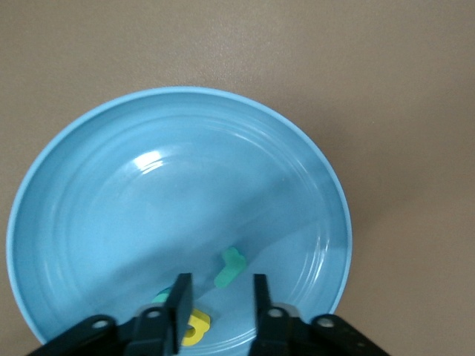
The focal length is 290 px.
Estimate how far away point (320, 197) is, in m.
0.18
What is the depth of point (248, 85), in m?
0.18
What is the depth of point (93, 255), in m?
0.18
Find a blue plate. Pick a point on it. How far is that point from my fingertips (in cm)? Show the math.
Where the fingertips would meet: pixel (221, 289), depth ≈ 16.4 cm
Blue plate: pixel (148, 208), depth ≈ 18.0 cm
Forward = object depth - fingertip depth = 18.0 - 16.4 = 1.6 cm
Right of the fingertips ≈ -4.7 cm
Down from the fingertips ≈ -4.5 cm
Total distance = √(forward² + right² + down²) = √(1.6² + (-4.7)² + (-4.5)²) = 6.7 cm
